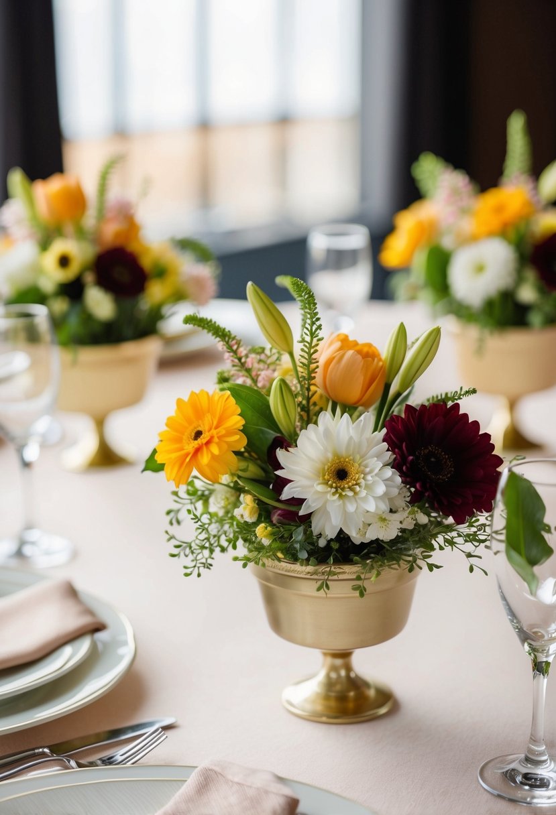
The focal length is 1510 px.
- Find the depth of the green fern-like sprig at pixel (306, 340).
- 1.09 metres
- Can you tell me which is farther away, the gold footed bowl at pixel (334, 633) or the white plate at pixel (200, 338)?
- The white plate
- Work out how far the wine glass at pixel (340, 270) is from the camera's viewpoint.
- 2.03 metres
